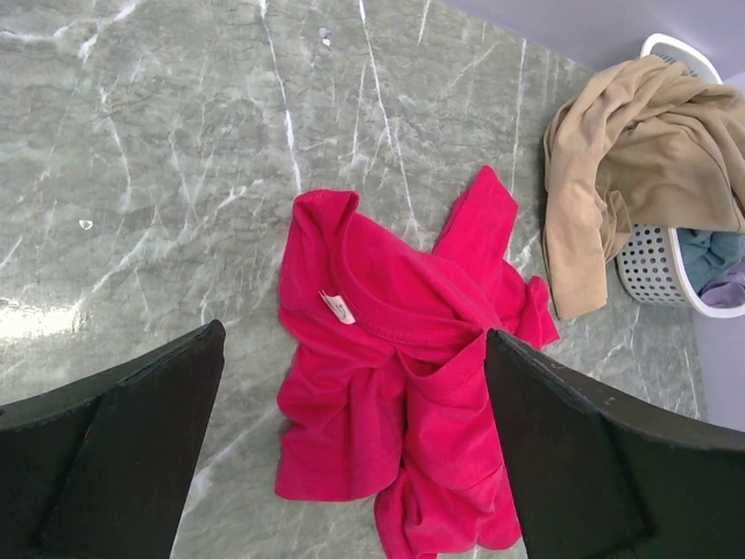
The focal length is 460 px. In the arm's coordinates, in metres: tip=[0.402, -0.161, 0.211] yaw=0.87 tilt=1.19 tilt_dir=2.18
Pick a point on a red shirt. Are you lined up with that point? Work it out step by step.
Red shirt: at (384, 396)
Going straight down, the gripper lands at: (209, 361)
Error right in the image ~ 0.127 m
Error up in the image ~ -0.022 m
Image right, in the arm's axes = (cos(yaw), sin(yaw)) = (cos(0.87), sin(0.87)) = (0.645, 0.764)
Image up, in the arm's axes = (-sin(yaw), cos(yaw)) = (-0.764, 0.645)
Move = error right * image right + error up * image up = 0.127 * (0.645, 0.764) + (-0.022) * (-0.764, 0.645) = (0.099, 0.083) m
New position = tip + move = (0.402, -0.161) + (0.099, 0.083) = (0.501, -0.078) m
Distance to move = sqrt(0.099**2 + 0.083**2) = 0.129 m
Lined up (within 0.02 m)? 0.129 >= 0.02, so no
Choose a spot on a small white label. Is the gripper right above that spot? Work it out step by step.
Small white label: at (338, 305)
Going straight down, the gripper lands at: (209, 361)
Error right in the image ~ 0.080 m
Error up in the image ~ 0.042 m
Image right, in the arm's axes = (cos(yaw), sin(yaw)) = (cos(0.87), sin(0.87)) = (0.645, 0.764)
Image up, in the arm's axes = (-sin(yaw), cos(yaw)) = (-0.764, 0.645)
Move = error right * image right + error up * image up = 0.080 * (0.645, 0.764) + 0.042 * (-0.764, 0.645) = (0.020, 0.088) m
New position = tip + move = (0.402, -0.161) + (0.020, 0.088) = (0.422, -0.073) m
Distance to move = sqrt(0.020**2 + 0.088**2) = 0.090 m
Lined up (within 0.02 m)? 0.090 >= 0.02, so no
